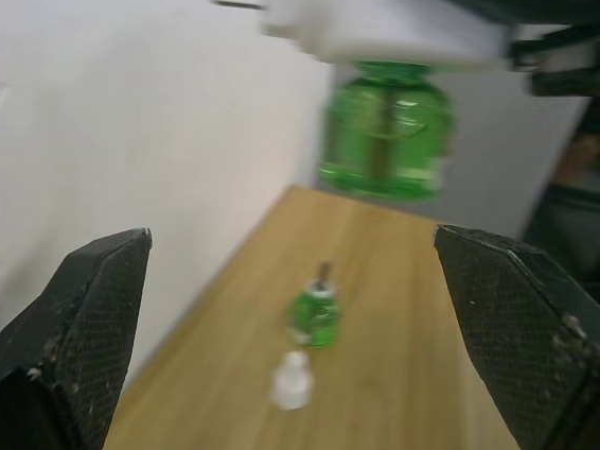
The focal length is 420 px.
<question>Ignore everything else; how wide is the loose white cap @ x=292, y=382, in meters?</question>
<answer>Roughly 0.030 m.</answer>
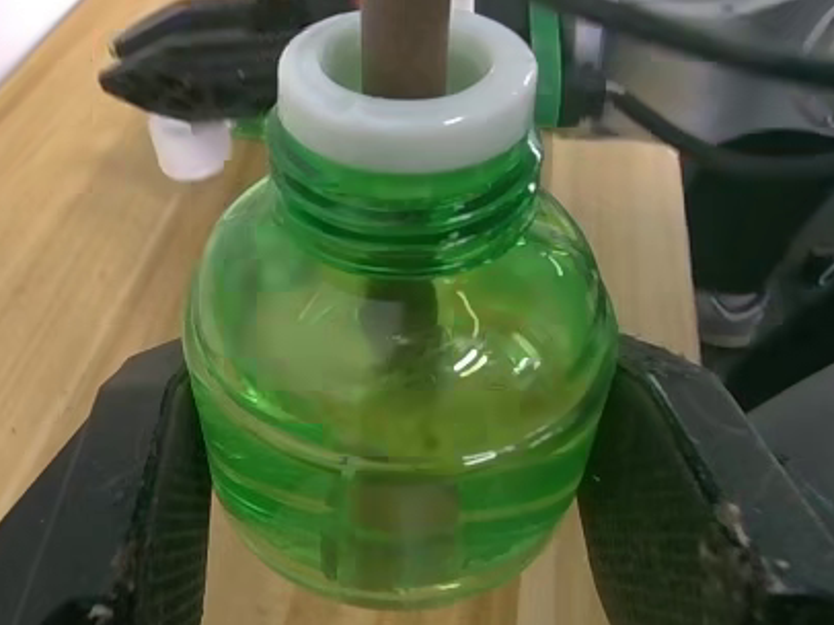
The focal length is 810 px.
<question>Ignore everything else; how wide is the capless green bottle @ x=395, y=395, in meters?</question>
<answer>Roughly 0.041 m.</answer>
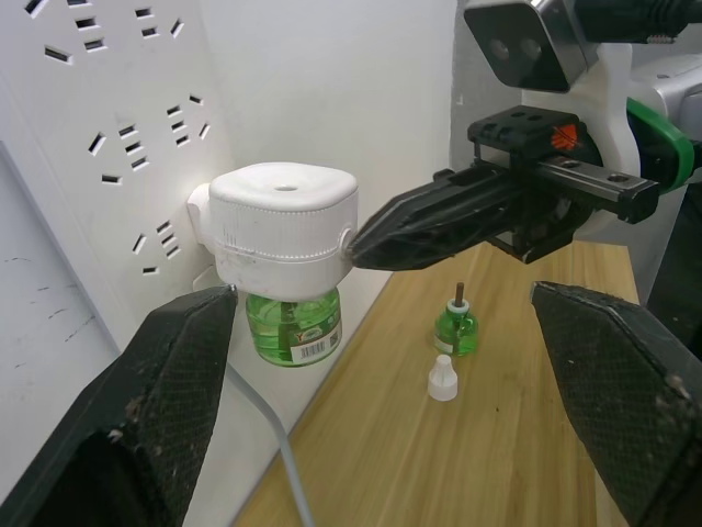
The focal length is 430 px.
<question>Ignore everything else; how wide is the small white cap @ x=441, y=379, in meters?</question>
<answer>Roughly 0.024 m.</answer>
